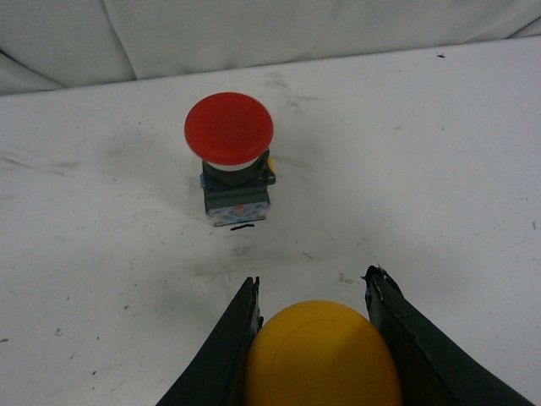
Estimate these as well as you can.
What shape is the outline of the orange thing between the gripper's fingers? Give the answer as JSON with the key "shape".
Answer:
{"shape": "round"}
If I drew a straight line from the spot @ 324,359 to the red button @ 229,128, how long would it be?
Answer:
Close to 10.3 cm.
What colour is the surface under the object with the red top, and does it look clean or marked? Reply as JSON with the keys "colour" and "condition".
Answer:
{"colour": "white", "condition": "marked"}
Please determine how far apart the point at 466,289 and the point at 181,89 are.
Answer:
Somewhere around 23.2 cm.
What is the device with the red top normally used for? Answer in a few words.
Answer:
Pressing to stop a machine
